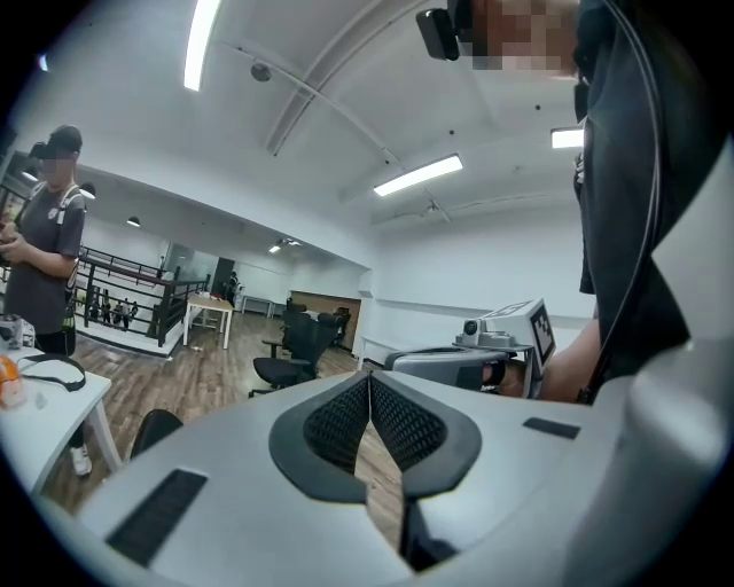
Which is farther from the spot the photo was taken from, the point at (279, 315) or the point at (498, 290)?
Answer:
The point at (279, 315).
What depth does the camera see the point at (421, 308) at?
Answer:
3.19m.
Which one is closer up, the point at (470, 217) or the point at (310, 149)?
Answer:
The point at (310, 149).
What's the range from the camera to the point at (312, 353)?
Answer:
1.73m.
